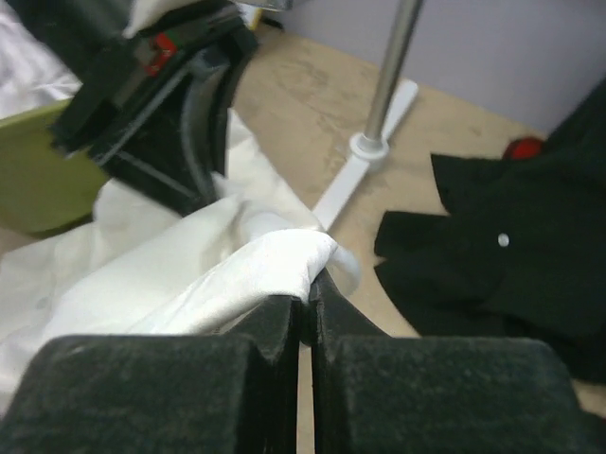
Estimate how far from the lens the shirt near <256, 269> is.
Around 12.8 centimetres.
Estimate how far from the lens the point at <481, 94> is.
Around 63.6 centimetres.
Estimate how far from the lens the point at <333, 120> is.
Around 58.2 centimetres.
